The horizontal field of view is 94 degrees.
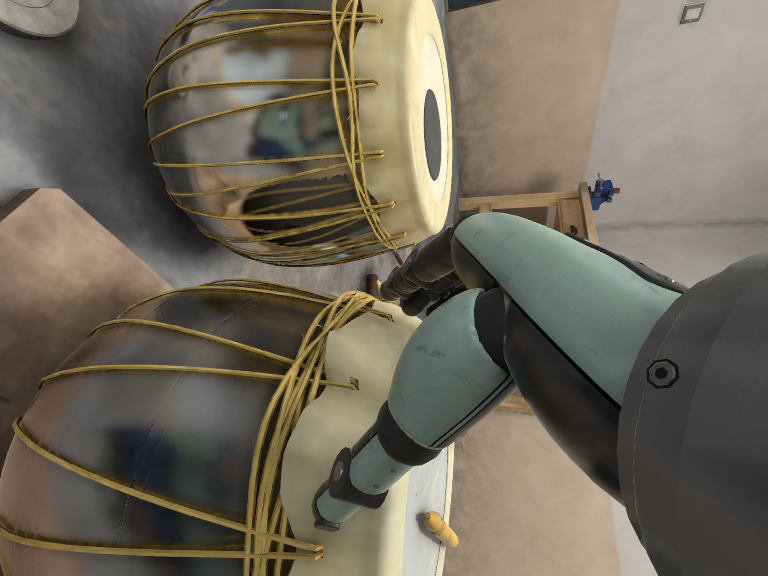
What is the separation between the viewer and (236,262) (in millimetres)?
517

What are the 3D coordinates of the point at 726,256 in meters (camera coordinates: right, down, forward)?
(2.445, -0.225, 2.566)

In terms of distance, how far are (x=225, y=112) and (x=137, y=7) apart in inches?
8.84

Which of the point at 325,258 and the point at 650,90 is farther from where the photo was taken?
the point at 650,90

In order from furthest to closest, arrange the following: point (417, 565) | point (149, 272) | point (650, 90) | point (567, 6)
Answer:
point (650, 90) → point (567, 6) → point (149, 272) → point (417, 565)

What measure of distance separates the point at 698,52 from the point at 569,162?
2.753ft

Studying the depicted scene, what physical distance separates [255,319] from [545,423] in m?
0.19

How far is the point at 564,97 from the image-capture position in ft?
7.52

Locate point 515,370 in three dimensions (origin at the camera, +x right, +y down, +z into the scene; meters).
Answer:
(0.028, 0.017, 0.076)

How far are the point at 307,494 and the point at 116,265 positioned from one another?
301 millimetres

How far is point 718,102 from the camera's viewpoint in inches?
84.13

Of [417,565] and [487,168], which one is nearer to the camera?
[417,565]

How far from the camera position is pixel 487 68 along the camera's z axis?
7.399 ft

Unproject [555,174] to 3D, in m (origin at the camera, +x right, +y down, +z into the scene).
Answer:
(1.299, -0.860, 2.723)

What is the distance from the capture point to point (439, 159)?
382mm

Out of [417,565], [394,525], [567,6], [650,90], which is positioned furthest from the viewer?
[650,90]

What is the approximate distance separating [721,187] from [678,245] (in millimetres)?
455

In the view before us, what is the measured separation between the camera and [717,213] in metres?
2.69

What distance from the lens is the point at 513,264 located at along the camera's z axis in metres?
0.09

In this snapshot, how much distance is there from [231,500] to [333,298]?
135 millimetres

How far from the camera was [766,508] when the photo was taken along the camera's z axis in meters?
0.03

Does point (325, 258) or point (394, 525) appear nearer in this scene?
point (394, 525)

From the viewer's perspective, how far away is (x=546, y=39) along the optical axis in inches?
81.61
